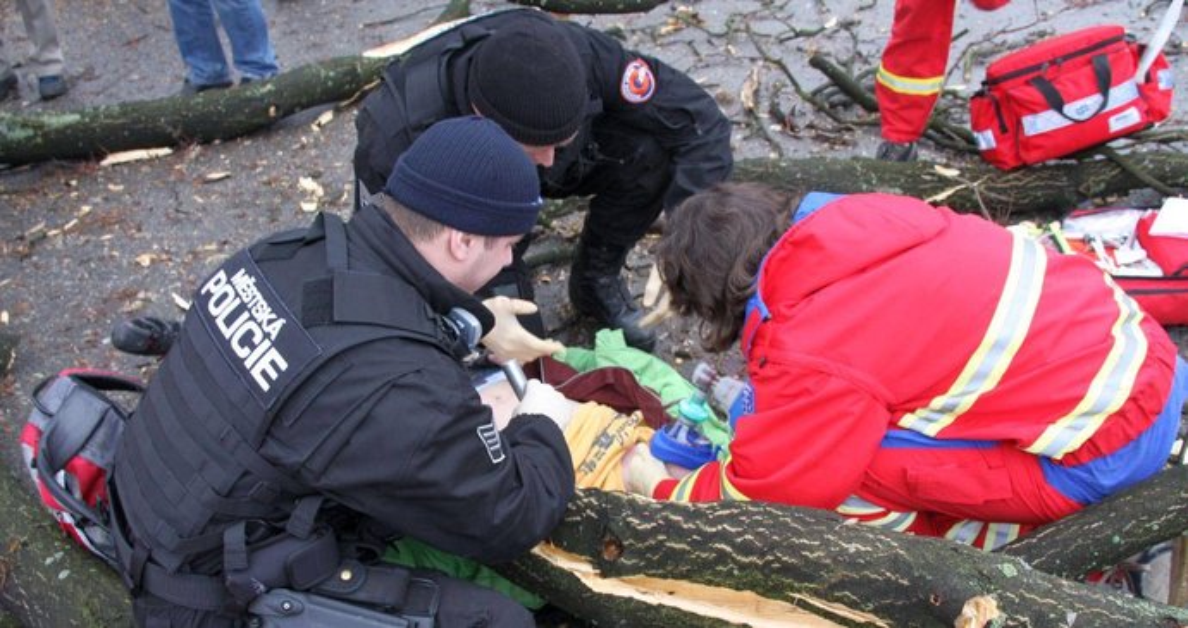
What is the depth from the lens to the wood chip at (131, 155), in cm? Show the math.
Edges: (99, 162), (172, 149)
True size across the line of sight: about 39.2 cm
Apparent size = sqrt((172 - 99)^2 + (162 - 149)^2) = 74 px
Focal length: about 910 px
Distance from the camera = focal length * true size / apparent size = 910 * 39.2 / 74 = 482.1 cm
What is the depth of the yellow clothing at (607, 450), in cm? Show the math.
Edges: (563, 433), (653, 433)
True size across the line of sight: about 26.7 cm
Apparent size = 653 - 563 = 90 px
Distance from the camera = focal length * true size / apparent size = 910 * 26.7 / 90 = 270.0 cm
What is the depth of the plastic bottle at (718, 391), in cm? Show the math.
Edges: (702, 362), (746, 415)
True size across the line of sight: about 22.6 cm
Apparent size = sqrt((746 - 702)^2 + (415 - 362)^2) = 69 px
Distance from the camera = focal length * true size / apparent size = 910 * 22.6 / 69 = 298.1 cm
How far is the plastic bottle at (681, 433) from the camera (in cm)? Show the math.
Edges: (693, 393), (693, 470)
True size across the line of sight: about 22.9 cm
Apparent size = 470 - 393 = 77 px
Distance from the camera = focal length * true size / apparent size = 910 * 22.9 / 77 = 270.6 cm
